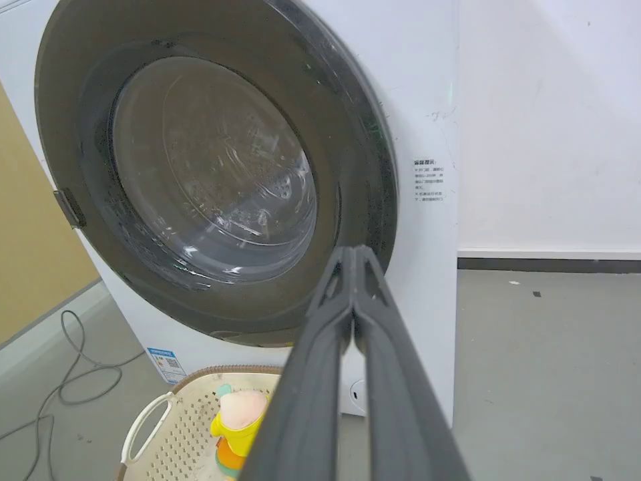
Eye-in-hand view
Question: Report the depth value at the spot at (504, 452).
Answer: 501 millimeters from the camera.

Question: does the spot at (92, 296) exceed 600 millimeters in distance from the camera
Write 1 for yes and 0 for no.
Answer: 1

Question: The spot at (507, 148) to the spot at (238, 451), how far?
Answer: My estimate is 819 millimeters.

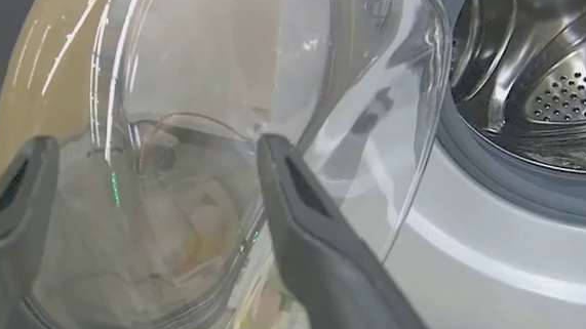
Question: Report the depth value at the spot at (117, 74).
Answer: 195 millimeters from the camera.

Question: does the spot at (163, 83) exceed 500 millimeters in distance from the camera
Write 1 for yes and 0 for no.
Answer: 0

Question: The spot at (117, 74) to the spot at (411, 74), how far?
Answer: My estimate is 189 millimeters.

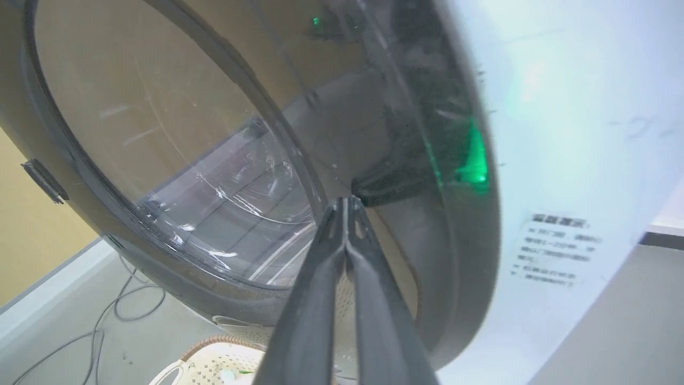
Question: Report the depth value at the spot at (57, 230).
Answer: 773 millimeters from the camera.

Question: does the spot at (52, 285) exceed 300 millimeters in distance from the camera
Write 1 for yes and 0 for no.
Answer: 1

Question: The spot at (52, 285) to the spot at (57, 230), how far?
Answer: My estimate is 198 millimeters.

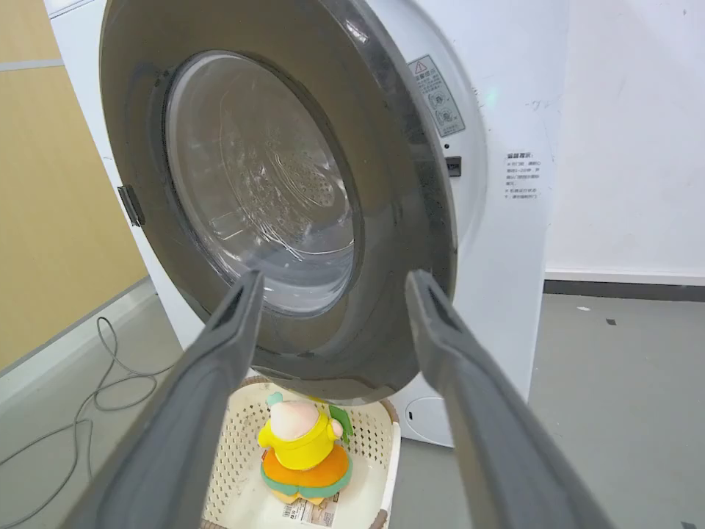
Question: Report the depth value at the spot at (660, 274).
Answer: 824 millimeters from the camera.

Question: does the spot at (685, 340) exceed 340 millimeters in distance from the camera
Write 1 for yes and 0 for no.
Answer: 1

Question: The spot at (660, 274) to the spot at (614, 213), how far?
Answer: My estimate is 183 millimeters.

